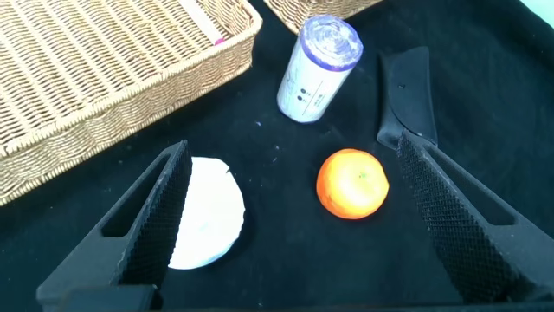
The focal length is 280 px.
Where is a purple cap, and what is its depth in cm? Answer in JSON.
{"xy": [330, 39], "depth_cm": 26.6}
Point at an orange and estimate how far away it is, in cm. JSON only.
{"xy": [352, 183], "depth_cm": 28.2}
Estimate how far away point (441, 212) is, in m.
0.09
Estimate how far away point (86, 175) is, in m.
0.28
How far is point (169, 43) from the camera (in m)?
0.35
